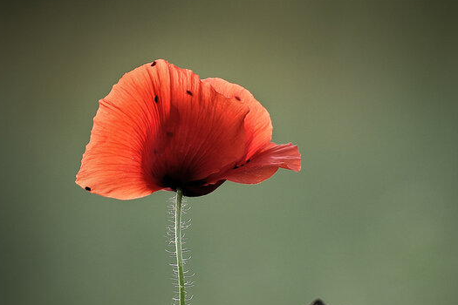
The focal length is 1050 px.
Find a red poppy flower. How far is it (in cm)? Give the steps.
Location: (178, 137)
Opposite edges: (89, 140), (295, 145)
Size in pixels = √((295 − 89)² + (145 − 140)²) = 206 px
Actual size ≈ 6.7 cm
Distance = focal length × actual size / size in pixels = 1050 × 6.7 / 206 = 34.2 cm
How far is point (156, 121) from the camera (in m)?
0.34
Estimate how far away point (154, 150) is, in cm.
33.9
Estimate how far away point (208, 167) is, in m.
0.34
